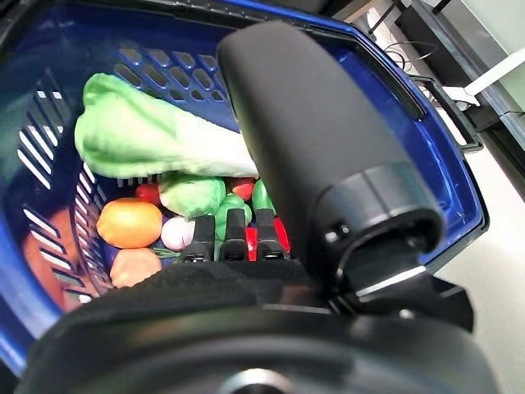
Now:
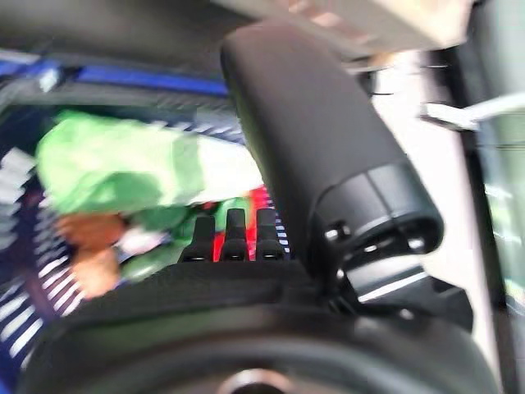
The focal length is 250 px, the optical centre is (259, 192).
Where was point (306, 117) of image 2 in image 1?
moved
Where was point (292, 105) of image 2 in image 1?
moved
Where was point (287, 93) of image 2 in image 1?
moved
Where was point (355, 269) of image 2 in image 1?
moved
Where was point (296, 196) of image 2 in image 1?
on the gripper
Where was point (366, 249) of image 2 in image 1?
on the gripper
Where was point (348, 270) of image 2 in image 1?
on the gripper
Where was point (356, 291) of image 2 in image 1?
on the gripper
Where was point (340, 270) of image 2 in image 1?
on the gripper
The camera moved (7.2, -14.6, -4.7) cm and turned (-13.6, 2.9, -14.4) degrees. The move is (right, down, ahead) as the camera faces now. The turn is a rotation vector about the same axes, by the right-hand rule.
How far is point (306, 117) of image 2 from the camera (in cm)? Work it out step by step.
Match in image 1: it moved, so can't triangulate
Estimated depth ≈ 5.9 cm
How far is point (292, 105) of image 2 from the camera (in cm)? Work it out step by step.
Match in image 1: it moved, so can't triangulate
Estimated depth ≈ 6.1 cm
